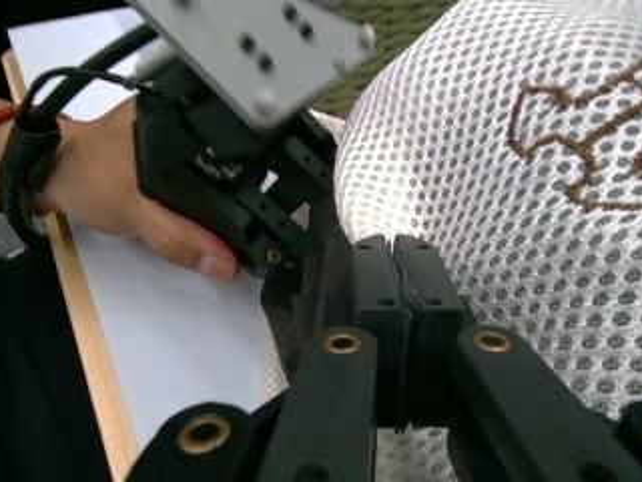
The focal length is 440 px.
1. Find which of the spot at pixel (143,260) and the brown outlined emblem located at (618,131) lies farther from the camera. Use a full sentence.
Between the brown outlined emblem located at (618,131) and the spot at pixel (143,260), the one that lies farther from the camera is the spot at pixel (143,260).
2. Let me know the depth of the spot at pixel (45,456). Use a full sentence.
The distance between the lens and the spot at pixel (45,456) is 266 mm.
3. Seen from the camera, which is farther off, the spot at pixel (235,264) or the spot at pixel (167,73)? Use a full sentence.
In this photo, of the spot at pixel (235,264) and the spot at pixel (167,73), the more distant one is the spot at pixel (235,264).
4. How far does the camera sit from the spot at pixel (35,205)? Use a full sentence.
The image puts the spot at pixel (35,205) at a depth of 242 mm.
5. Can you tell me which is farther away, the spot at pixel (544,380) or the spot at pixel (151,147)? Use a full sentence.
Of the spot at pixel (544,380) and the spot at pixel (151,147), the more remote from the camera is the spot at pixel (151,147).
